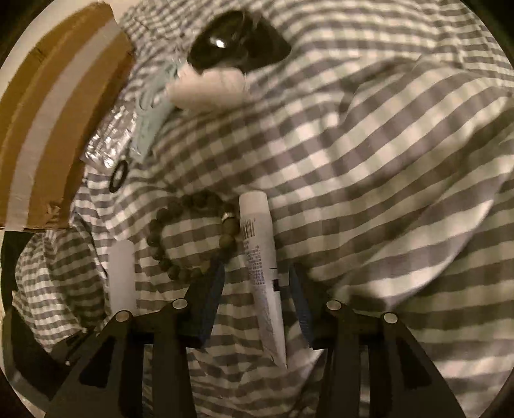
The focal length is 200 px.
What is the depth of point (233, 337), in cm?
13.2
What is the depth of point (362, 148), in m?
0.093
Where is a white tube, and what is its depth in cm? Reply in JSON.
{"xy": [256, 216], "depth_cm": 12.0}
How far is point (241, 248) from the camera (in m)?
0.140
